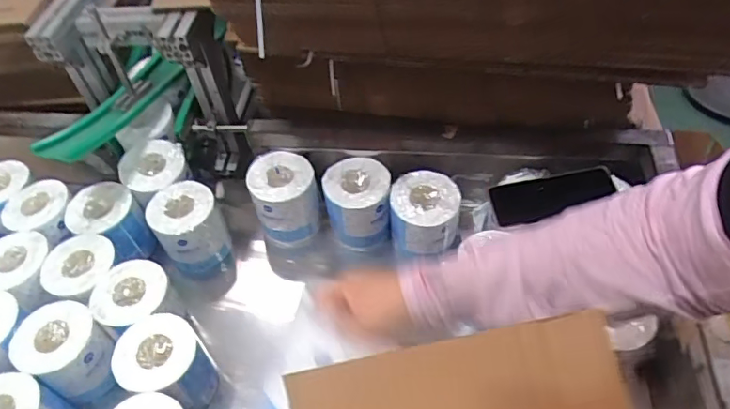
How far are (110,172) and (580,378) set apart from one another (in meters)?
0.850

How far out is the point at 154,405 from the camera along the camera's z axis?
59.4cm

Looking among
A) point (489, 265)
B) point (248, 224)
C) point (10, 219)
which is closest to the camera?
point (489, 265)

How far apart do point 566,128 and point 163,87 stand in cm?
64.7

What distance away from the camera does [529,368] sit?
319mm

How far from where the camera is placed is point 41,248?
74.8 cm

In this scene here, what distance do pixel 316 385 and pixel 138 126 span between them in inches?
26.09

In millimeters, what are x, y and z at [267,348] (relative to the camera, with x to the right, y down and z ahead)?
(-170, 250, 927)

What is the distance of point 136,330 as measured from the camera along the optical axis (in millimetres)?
662

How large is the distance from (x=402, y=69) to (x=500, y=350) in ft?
1.613

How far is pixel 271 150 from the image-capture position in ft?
2.721

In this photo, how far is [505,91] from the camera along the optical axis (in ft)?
2.463

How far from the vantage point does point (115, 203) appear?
0.792m

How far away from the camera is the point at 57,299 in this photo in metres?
0.699

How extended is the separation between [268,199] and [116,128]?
0.282 metres

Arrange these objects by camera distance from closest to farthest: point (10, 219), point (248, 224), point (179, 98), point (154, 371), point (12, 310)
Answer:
point (154, 371) → point (12, 310) → point (10, 219) → point (179, 98) → point (248, 224)

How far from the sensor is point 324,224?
2.869 feet

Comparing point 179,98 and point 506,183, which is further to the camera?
point 179,98

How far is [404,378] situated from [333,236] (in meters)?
0.549

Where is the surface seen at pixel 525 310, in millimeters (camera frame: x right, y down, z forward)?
(132, 88, 442)

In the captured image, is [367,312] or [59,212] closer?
[367,312]

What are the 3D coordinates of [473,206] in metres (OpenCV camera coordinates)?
(0.183, 0.004, 0.905)
